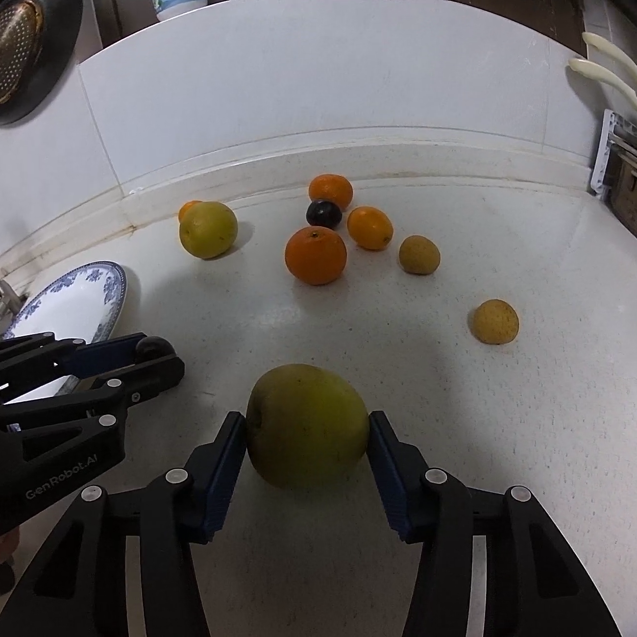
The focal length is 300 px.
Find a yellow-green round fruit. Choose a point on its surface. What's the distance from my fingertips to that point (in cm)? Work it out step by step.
Where the fingertips would meet: pixel (308, 420), depth ≈ 12.9 cm
Yellow-green round fruit: pixel (307, 421), depth ≈ 9.2 cm
Forward = object depth - fingertip depth = 9.2 - 12.9 = -3.7 cm
Right of the fingertips ≈ 0.0 cm
Down from the fingertips ≈ -1.0 cm
Straight-line distance = √(forward² + right² + down²) = √((-3.7)² + 0.0² + (-1.0)²) = 3.8 cm
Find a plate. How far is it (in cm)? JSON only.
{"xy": [81, 304], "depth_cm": 23.2}
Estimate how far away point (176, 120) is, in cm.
24.8
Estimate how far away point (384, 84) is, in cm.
23.6
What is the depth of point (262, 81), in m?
0.23
